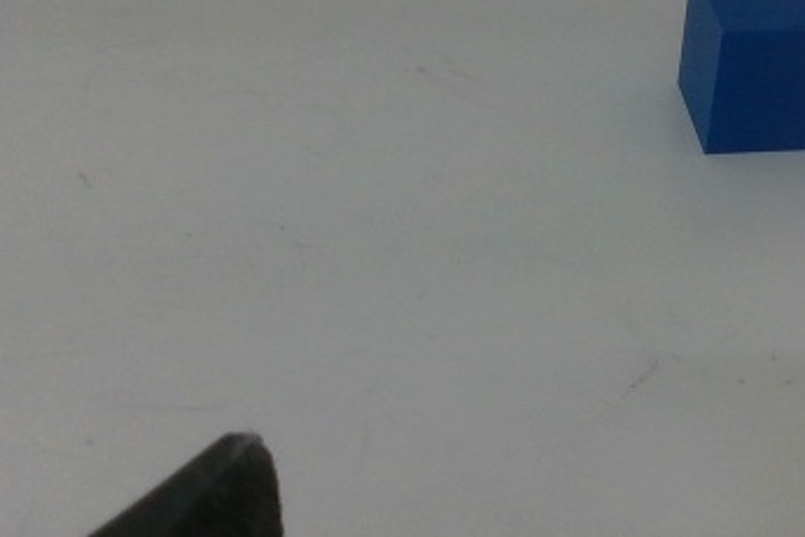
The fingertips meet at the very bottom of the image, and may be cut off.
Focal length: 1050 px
[request] Would a move to the left bring the gripper in line with the blue cube? Reply YES or NO.
[reply] NO
[request] How far ahead, along the approach direction, is the blue cube from the gripper fingers (cm)? Tell me briefly.
[reply] 25.6 cm more.
